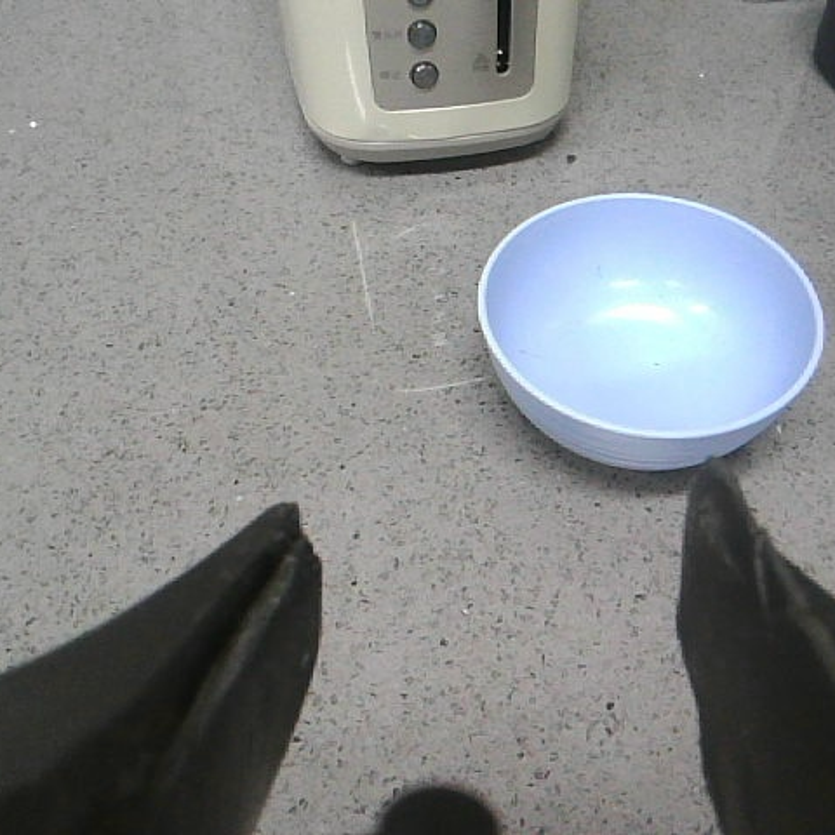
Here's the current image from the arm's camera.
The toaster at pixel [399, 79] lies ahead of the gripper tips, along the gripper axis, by 35 centimeters.
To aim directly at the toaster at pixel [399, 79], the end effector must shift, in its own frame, up.
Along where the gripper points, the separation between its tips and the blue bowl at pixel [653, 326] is 27 centimeters.
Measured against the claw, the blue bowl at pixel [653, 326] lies right.
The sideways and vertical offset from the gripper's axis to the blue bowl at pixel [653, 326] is 7 centimeters to the right and 4 centimeters down.
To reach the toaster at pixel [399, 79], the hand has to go left.
